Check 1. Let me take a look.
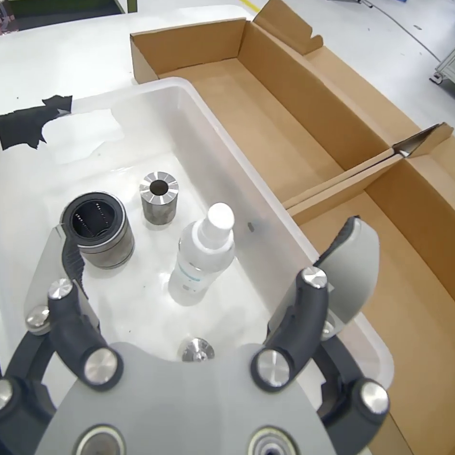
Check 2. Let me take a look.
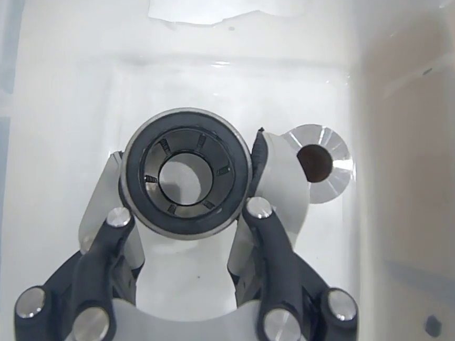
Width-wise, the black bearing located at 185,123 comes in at 0.053 metres.
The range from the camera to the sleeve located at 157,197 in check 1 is 0.217 metres.
